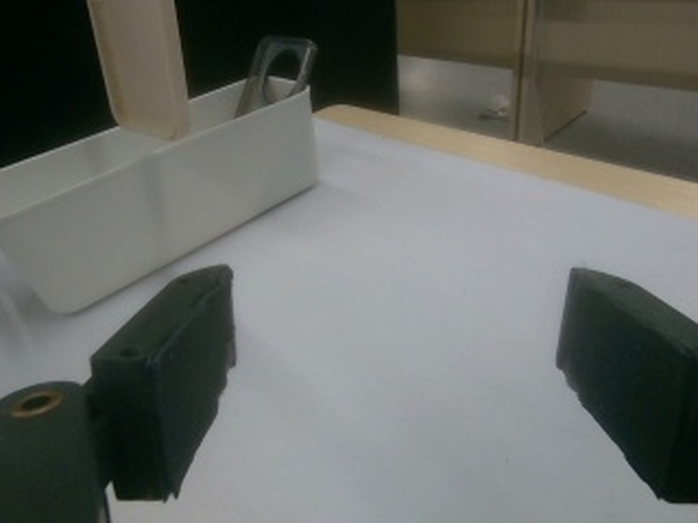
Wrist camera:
I want to know how far the beige case at (142, 66) is from the camera.
~12.5 inches.
The spot at (11, 68) is how far from the camera?
~30.0 inches.
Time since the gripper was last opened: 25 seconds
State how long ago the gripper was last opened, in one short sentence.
The gripper was last opened 25 seconds ago.
Need depth of the spot at (345, 86) from the camera.
~53.4 inches.
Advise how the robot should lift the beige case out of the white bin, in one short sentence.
Grip it gently by its sides and lift it straight up so it clears the bin.
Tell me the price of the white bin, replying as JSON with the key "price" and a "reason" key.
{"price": null, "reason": "The price can't be told from the photo."}
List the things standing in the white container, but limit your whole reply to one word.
Cases
does the spot at (664, 197) sit closer to the lens than the bin at (145, 190) does
(yes/no)
No.
